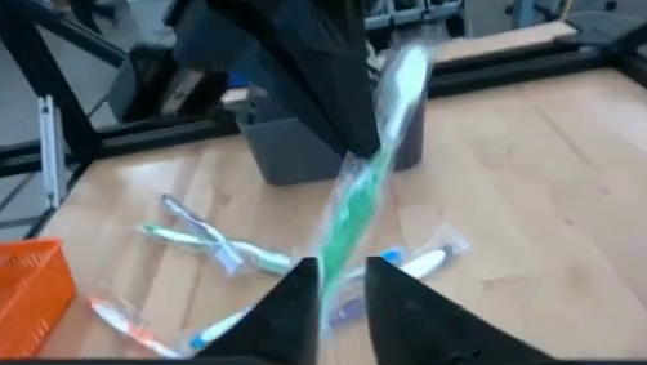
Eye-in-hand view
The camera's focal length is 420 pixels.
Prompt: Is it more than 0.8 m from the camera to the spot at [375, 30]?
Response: Yes

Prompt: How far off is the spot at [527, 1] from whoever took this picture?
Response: The camera is separated from the spot at [527, 1] by 2.372 m.

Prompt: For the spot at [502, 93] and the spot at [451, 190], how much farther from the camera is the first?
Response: Depth-wise, the spot at [502, 93] exceeds the spot at [451, 190] by 0.135 m.

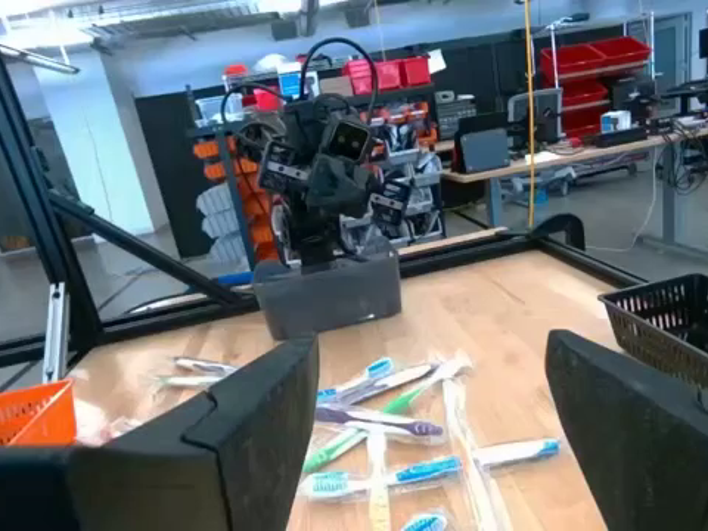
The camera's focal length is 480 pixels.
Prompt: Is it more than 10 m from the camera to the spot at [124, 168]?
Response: No

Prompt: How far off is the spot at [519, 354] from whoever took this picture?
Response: The camera is separated from the spot at [519, 354] by 0.470 m.

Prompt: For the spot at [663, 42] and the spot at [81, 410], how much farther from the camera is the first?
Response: Depth-wise, the spot at [663, 42] exceeds the spot at [81, 410] by 4.306 m.

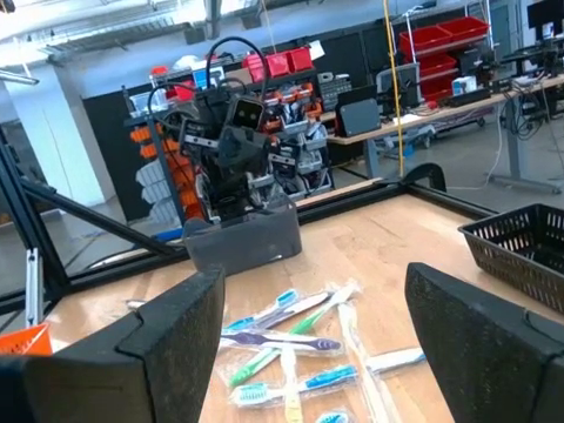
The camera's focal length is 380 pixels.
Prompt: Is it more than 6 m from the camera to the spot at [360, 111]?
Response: No

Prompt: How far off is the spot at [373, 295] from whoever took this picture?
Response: The camera is separated from the spot at [373, 295] by 0.458 m.

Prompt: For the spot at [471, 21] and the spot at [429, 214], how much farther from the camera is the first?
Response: Depth-wise, the spot at [471, 21] exceeds the spot at [429, 214] by 4.208 m.

